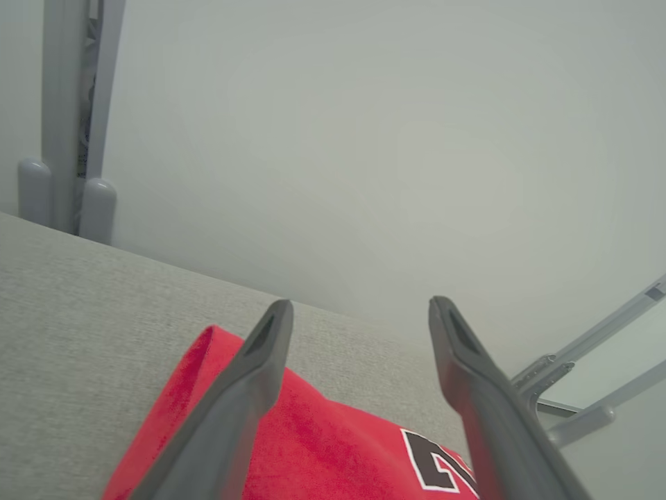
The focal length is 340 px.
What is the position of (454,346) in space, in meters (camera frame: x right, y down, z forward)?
(0.029, 0.023, 0.078)

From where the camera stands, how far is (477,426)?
0.064 metres

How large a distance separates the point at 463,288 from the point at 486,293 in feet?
0.150

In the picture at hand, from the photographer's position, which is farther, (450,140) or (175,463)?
(450,140)

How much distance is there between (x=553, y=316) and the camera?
2.052ft

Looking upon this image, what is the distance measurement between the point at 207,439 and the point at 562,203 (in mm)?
579

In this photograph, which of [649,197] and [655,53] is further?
[649,197]

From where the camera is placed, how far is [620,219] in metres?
0.505

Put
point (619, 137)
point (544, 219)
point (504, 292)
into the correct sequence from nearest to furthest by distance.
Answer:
point (619, 137), point (544, 219), point (504, 292)

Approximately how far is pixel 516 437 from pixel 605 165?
0.554 metres

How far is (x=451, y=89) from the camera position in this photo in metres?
0.416

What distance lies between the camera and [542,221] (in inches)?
20.22

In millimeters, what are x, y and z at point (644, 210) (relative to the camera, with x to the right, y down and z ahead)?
(478, -63, 493)

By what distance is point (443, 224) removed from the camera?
524 mm

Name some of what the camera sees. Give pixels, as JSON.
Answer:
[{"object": "garment", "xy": [327, 444]}]

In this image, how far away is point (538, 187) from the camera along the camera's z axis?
48.4 centimetres

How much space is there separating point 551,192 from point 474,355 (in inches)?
20.17

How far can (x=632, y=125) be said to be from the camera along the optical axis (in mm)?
426
